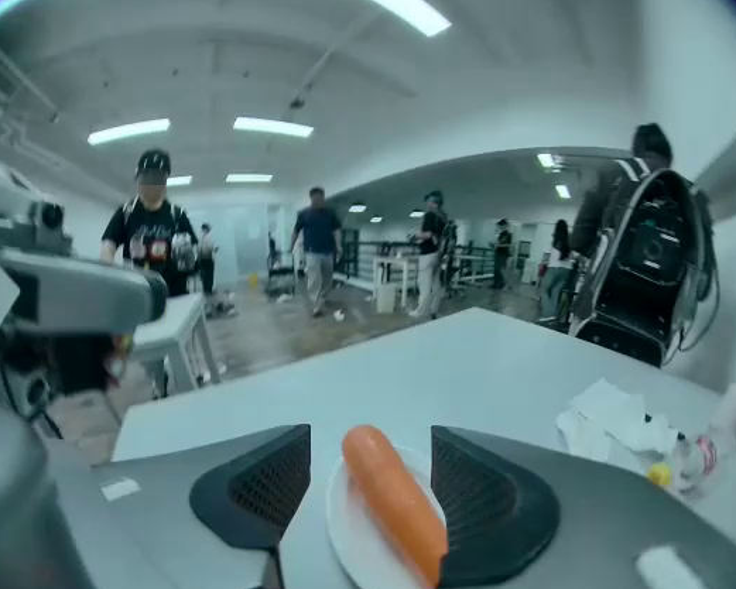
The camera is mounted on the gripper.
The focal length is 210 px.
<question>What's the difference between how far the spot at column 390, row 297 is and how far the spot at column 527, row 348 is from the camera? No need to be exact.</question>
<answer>96 inches</answer>
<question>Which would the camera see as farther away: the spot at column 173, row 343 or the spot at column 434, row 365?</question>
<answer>the spot at column 173, row 343</answer>
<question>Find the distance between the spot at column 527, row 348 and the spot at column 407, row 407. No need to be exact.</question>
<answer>14 inches</answer>
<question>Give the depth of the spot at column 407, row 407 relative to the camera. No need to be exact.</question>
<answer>11 inches</answer>
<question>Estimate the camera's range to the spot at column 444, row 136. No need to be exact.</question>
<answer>98 inches</answer>
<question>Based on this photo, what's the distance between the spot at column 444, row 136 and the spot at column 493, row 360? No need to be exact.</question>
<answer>125 inches</answer>
